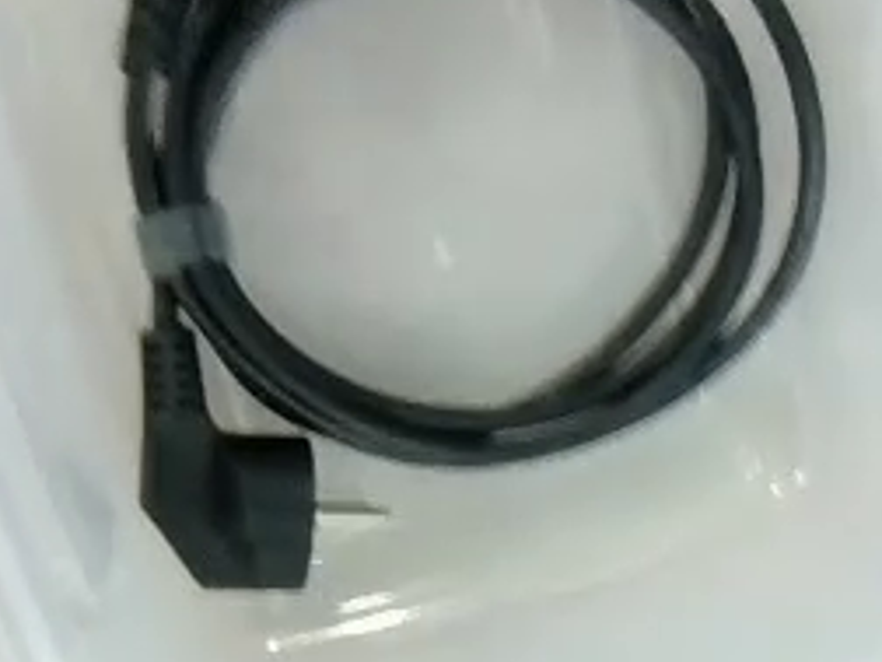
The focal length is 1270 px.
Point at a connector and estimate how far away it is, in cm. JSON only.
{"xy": [229, 502], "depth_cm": 27.1}
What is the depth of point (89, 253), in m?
0.282
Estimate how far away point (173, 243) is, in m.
0.260
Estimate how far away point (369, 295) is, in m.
0.299
